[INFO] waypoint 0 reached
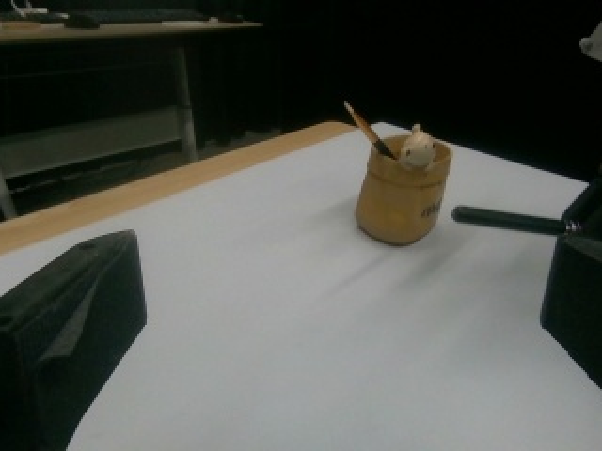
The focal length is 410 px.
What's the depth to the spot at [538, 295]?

32.0 centimetres

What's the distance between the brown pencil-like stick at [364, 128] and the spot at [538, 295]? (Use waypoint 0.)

19.2 centimetres

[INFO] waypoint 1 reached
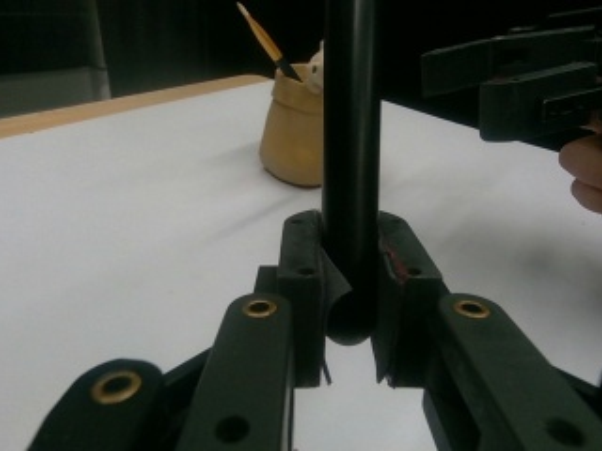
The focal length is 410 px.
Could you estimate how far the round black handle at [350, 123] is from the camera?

7.6 centimetres

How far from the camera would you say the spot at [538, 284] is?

25.8 centimetres

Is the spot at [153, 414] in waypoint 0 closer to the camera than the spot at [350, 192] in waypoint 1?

nope

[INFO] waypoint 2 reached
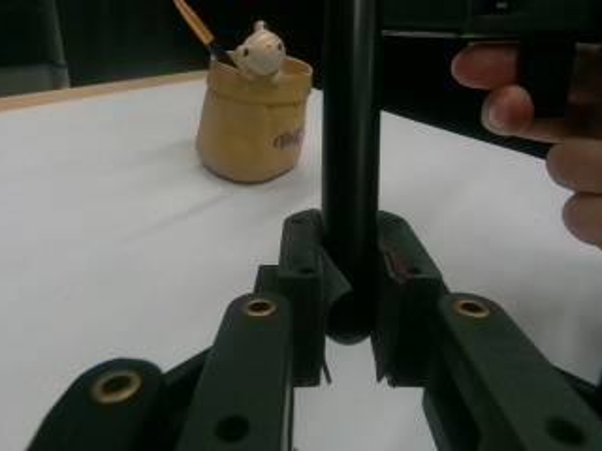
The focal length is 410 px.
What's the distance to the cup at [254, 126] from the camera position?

27.6 centimetres

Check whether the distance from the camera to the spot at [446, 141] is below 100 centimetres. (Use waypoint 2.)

yep

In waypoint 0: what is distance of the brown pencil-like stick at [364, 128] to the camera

33.1 centimetres

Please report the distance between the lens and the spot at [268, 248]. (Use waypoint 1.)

25.5 centimetres

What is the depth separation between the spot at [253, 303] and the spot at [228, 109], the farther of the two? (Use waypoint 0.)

168.8 centimetres

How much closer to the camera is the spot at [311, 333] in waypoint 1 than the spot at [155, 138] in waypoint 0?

168.1 centimetres

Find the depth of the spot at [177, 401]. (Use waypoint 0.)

23.2 centimetres

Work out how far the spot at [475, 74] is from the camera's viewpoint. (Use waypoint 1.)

22.8 centimetres

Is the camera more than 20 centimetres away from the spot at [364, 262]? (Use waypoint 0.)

yep

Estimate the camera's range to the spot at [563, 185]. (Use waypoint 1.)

39.2 centimetres

